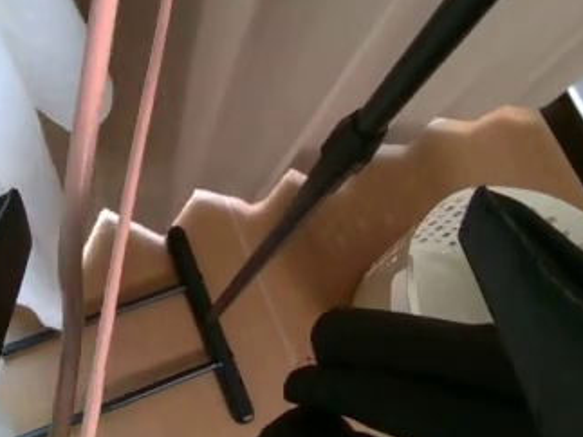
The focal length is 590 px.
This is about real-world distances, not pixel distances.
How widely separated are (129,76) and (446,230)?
75.5cm

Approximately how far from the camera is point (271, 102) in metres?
0.877

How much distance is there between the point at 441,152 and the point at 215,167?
2.006 ft

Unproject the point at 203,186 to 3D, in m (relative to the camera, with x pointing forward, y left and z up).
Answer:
(1.194, 0.180, 0.064)

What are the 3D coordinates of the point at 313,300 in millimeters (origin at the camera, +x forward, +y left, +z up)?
(1246, -44, -172)

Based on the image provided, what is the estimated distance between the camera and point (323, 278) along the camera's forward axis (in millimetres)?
1269

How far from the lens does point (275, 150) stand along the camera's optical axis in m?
1.018

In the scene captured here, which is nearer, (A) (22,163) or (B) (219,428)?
(A) (22,163)

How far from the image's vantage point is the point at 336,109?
0.962m

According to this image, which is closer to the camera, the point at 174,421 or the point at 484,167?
the point at 174,421

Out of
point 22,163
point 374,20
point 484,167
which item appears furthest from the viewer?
point 484,167

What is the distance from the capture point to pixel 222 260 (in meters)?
1.224

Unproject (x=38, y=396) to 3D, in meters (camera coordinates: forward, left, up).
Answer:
(1.036, 0.469, -0.333)

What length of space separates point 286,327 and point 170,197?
0.385 m

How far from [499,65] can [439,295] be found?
18.65 inches

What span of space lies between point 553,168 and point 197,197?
873mm

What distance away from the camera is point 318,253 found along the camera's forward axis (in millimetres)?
1287

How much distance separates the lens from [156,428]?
107.5cm

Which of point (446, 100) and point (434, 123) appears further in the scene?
point (434, 123)

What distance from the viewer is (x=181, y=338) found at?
3.757ft

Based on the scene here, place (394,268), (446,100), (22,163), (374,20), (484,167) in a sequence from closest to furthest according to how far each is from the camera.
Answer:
1. (22,163)
2. (374,20)
3. (394,268)
4. (446,100)
5. (484,167)

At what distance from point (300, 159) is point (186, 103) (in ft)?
1.588

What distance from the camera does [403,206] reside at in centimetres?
138.0
